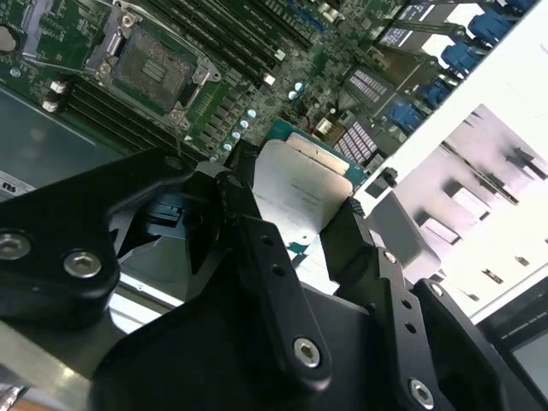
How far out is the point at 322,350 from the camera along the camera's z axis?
2.58 inches

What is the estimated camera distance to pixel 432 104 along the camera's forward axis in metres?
0.201

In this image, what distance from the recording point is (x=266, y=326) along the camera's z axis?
0.216 ft

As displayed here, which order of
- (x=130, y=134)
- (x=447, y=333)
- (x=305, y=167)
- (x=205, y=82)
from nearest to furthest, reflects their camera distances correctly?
(x=447, y=333), (x=305, y=167), (x=205, y=82), (x=130, y=134)

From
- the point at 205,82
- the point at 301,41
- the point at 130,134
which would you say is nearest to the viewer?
the point at 301,41

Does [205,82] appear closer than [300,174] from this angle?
No

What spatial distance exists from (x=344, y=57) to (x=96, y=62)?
217 millimetres

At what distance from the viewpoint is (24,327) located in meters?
0.057

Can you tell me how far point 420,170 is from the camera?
37.1cm

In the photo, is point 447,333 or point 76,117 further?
point 76,117

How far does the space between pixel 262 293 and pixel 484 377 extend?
0.065 metres

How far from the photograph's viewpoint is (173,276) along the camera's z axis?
25.5cm

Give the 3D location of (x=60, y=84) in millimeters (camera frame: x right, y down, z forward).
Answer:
(-185, -103, 292)

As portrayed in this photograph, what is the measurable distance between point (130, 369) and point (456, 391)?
0.085m

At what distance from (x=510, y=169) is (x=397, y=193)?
0.412 feet

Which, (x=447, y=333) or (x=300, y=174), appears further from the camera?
(x=300, y=174)

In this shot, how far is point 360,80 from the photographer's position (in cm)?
27.5

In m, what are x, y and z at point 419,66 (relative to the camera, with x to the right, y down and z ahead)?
(0.089, -0.082, 0.203)

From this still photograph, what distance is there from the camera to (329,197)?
148mm

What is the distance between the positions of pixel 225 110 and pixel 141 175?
0.775 ft

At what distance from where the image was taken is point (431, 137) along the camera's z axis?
181 millimetres

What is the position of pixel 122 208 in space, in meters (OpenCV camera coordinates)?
(-0.037, 0.001, 0.083)

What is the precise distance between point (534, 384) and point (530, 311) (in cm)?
37.3
